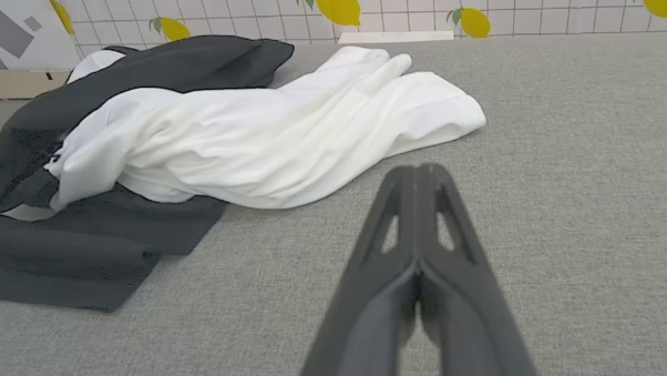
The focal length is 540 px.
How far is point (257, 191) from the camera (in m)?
0.300
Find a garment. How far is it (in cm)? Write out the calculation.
Location: (252, 148)
Edge pixels: (56, 180), (469, 96)
Apparent size = sqrt((469 - 56)**2 + (180 - 96)**2) = 421 px
True size ~ 25.3 cm
Depth = focal length * true size / apparent size = 540 * 25.3 / 421 = 32.5 cm
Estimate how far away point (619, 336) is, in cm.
23.9
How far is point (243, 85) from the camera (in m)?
0.370
